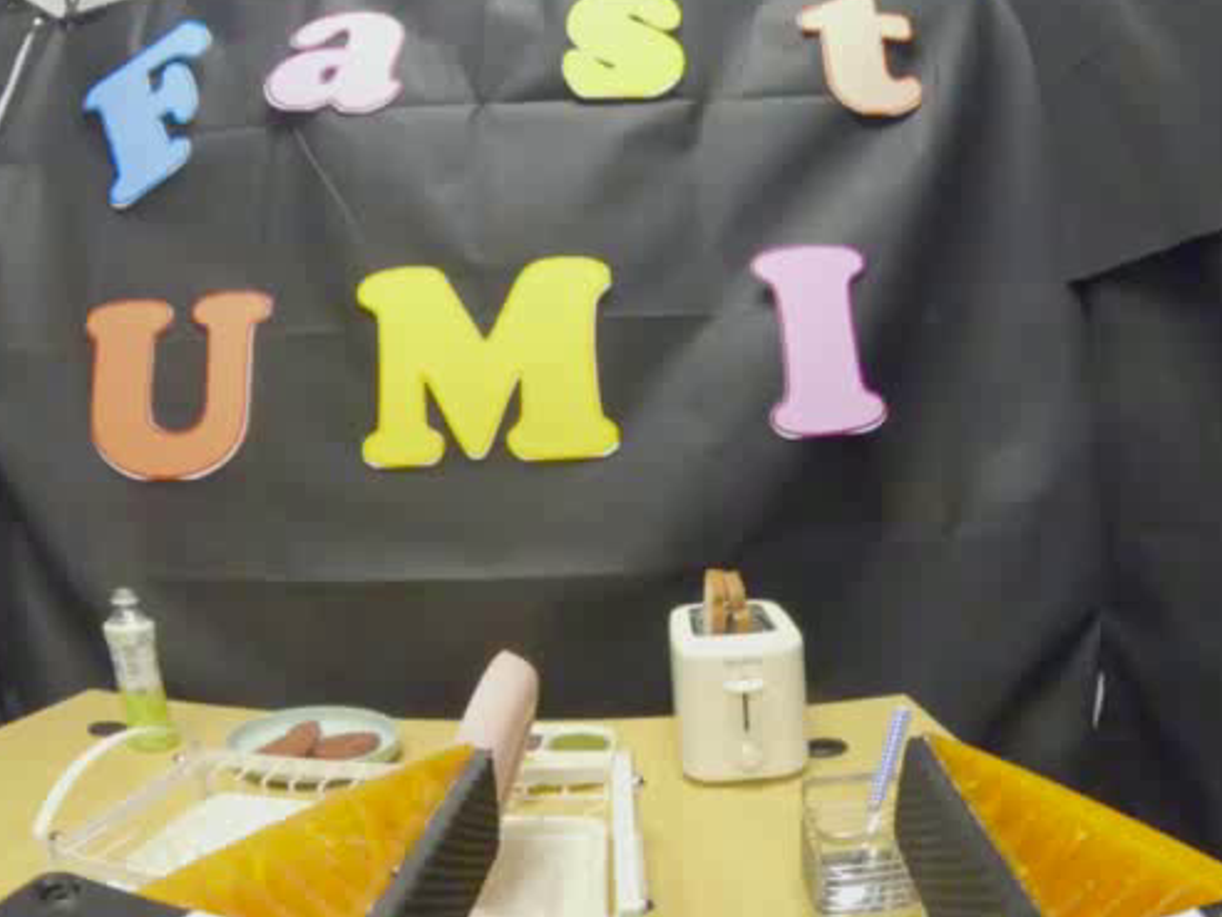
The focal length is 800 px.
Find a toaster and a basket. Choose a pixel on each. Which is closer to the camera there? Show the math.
Toaster: pixel (741, 694), depth ≈ 70.3 cm
Basket: pixel (855, 858), depth ≈ 42.8 cm
Compare the depths: 42.8 < 70.3
Closer to the camera: basket
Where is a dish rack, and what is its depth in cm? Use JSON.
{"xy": [560, 883], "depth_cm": 48.8}
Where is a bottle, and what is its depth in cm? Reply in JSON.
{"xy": [137, 672], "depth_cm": 66.0}
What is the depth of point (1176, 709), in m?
0.88
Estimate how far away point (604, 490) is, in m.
1.04
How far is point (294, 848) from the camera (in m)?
0.09
